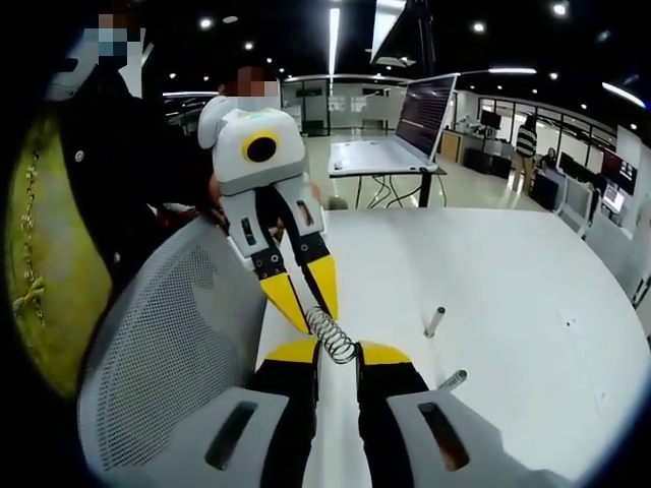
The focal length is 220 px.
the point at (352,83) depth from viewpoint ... 434.8 centimeters.
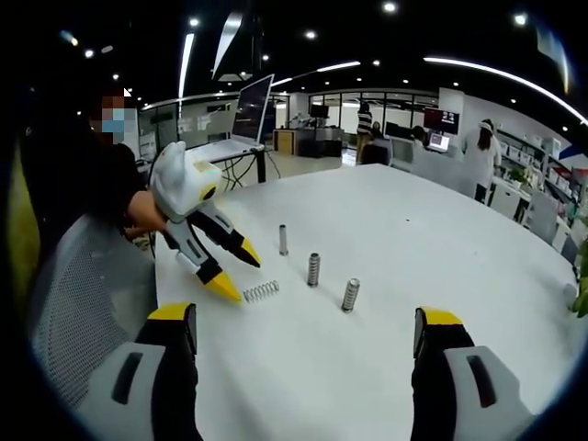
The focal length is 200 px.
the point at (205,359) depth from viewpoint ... 17.1 centimeters.
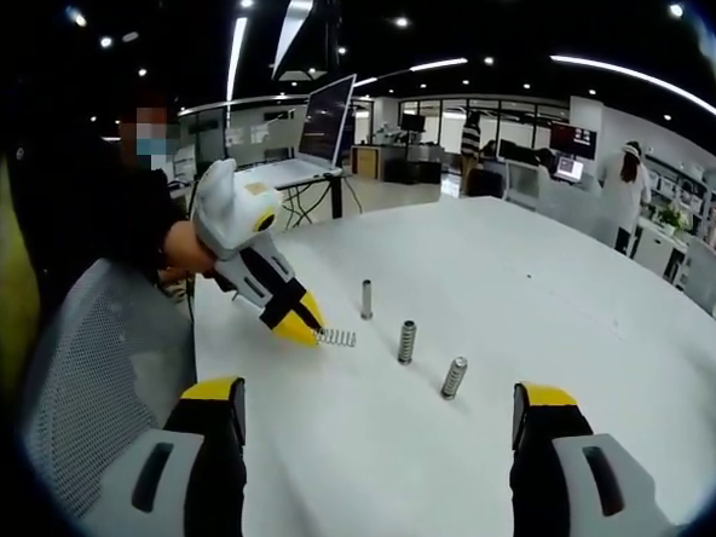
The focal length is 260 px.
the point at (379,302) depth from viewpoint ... 38.6 centimeters.
